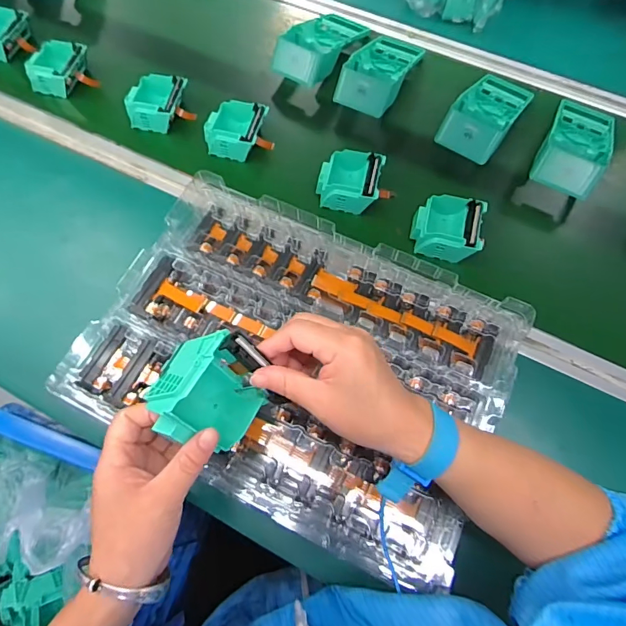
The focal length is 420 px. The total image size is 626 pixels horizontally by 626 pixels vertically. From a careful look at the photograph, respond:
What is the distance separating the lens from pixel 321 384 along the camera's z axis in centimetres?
28.9

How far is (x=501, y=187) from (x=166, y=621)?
0.74m

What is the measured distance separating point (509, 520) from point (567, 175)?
47.2 centimetres

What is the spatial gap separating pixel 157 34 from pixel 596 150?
2.503 feet

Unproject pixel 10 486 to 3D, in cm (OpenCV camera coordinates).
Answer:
(-35.7, 20.5, 50.1)

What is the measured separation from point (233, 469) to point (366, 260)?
24.4 cm

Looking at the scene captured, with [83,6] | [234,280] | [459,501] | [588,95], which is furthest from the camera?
[83,6]

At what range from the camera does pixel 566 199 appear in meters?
0.60

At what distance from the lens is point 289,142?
2.117 ft

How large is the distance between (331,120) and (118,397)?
506 millimetres

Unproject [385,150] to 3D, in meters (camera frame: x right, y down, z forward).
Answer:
(0.104, -0.233, 0.608)

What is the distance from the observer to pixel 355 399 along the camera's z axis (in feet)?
0.91

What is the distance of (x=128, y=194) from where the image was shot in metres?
0.58

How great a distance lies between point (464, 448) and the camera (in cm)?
32.7

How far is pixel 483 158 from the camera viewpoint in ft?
1.92

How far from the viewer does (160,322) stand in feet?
1.38

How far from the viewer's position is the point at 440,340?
431 millimetres

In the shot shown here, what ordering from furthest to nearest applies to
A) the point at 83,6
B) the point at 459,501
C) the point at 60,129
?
the point at 83,6 > the point at 60,129 > the point at 459,501

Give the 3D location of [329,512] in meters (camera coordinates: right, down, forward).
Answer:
(0.014, 0.171, 0.363)

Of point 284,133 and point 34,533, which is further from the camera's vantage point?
point 284,133

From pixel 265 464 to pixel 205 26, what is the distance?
791mm

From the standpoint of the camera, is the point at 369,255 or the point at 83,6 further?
the point at 83,6

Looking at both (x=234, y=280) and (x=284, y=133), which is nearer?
(x=234, y=280)
